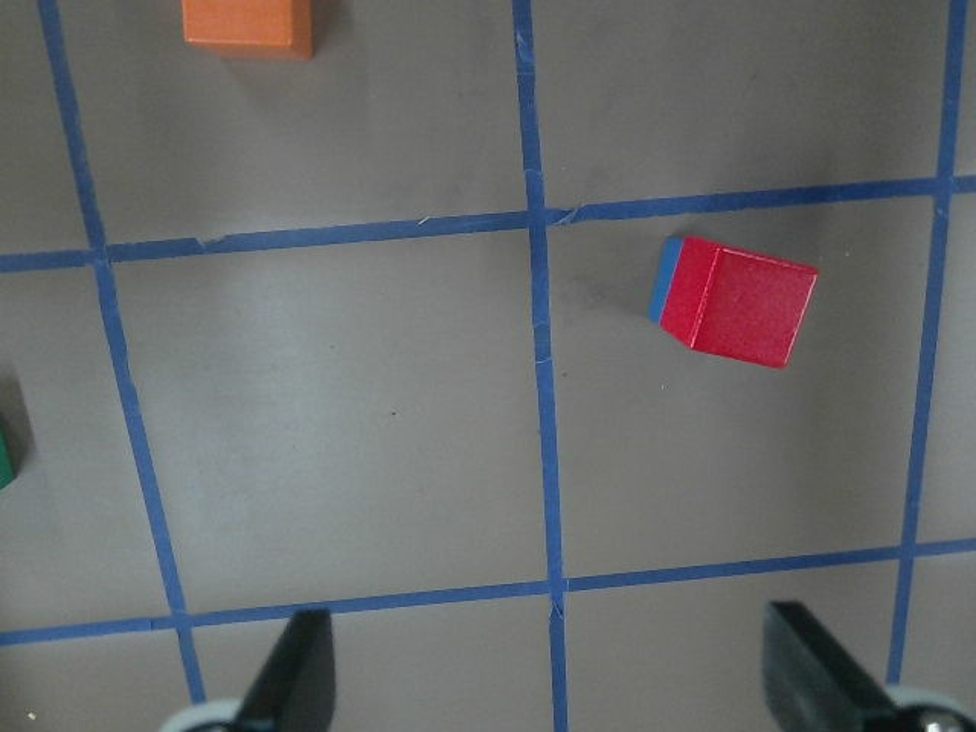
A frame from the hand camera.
How far forward is the red block at (x=734, y=301), measured from the fingertips along where the gripper points? Tell me briefly. Answer: Something like 17.4 cm.
Gripper-to-red block at (x=734, y=301) alignment offset, please. Answer in a sentence. Answer: The move is 9.9 cm right and 6.9 cm up.
Say how far the tool tip is from the green block at (x=5, y=456). Tell me briefly. Answer: Approximately 39.7 cm.
